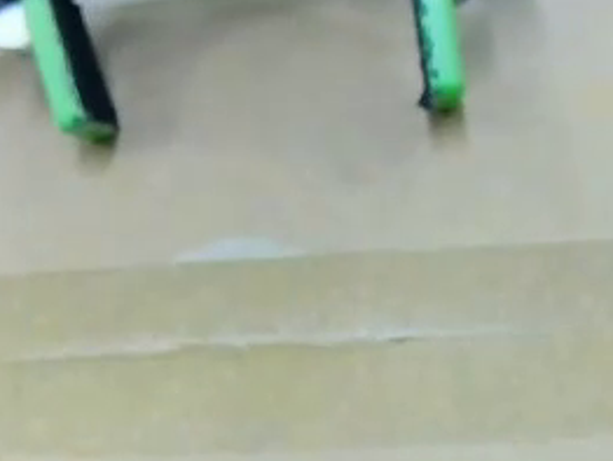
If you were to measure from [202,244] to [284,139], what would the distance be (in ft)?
0.110

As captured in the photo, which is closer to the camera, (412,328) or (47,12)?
(412,328)

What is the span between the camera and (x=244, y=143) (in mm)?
201

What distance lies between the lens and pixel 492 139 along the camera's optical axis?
192 millimetres

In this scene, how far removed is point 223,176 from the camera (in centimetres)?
19.6

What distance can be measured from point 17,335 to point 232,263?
0.050 metres

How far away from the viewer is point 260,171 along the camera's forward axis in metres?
0.195

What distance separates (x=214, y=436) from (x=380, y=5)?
129 mm

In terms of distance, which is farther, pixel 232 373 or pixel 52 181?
pixel 52 181

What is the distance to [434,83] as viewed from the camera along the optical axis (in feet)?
0.618

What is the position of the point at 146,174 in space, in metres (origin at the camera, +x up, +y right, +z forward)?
(0.014, -0.038, 0.200)

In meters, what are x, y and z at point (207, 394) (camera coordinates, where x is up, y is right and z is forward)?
(-0.032, -0.020, 0.163)

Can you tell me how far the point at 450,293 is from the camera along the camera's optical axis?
16.9 cm

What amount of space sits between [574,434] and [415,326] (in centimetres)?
3.8

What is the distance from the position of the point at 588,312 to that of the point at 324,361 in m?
0.053

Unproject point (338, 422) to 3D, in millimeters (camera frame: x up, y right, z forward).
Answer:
(-35, 6, 155)

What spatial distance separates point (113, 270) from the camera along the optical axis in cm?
18.5

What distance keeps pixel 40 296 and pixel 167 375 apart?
0.126 feet

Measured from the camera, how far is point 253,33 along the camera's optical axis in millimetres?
226

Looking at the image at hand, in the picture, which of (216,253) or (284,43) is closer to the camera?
(216,253)

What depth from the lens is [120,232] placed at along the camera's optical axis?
0.191m
